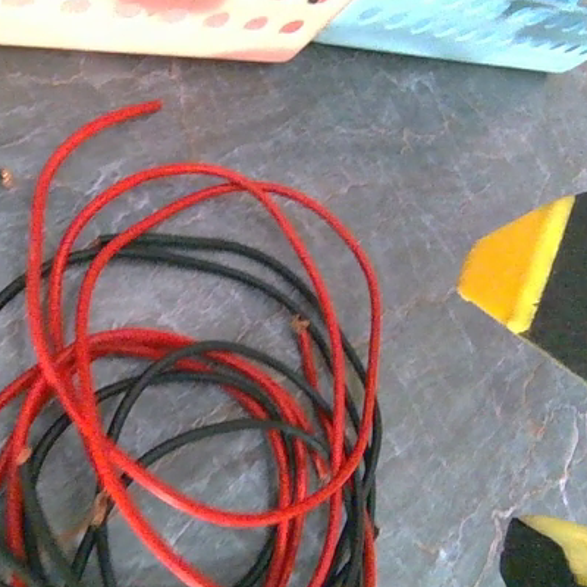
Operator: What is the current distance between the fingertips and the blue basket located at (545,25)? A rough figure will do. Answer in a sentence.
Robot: The blue basket is located 11in from the end effector's fingertips.
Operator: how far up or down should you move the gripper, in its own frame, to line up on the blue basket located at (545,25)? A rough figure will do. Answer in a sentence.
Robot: The TCP, moving up or down in the tool frame to center on the blue basket located at (545,25), needs to go 3in up.
